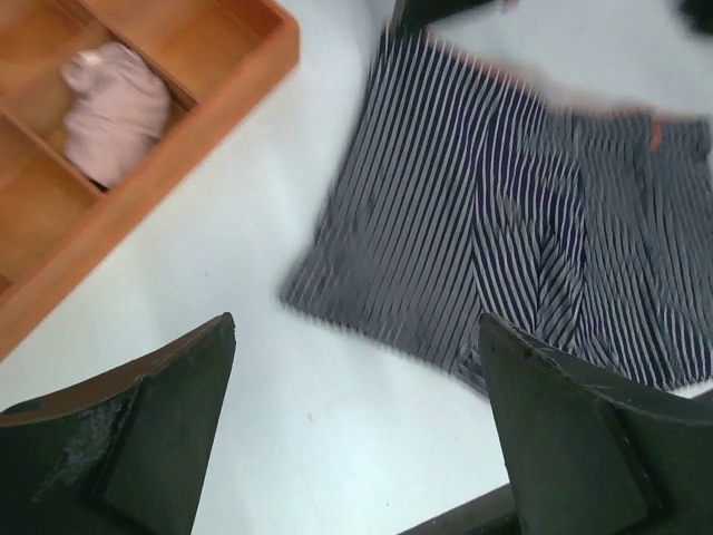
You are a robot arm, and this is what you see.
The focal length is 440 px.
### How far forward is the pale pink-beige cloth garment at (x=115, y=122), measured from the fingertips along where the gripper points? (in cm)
Around 16.8 cm to go.

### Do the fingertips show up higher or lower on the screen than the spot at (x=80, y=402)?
The fingertips are higher in the shot.

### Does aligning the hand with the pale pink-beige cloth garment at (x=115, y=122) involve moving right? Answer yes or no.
No

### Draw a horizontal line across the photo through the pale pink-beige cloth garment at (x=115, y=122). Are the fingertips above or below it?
The fingertips appear below the pale pink-beige cloth garment at (x=115, y=122) in the photo.

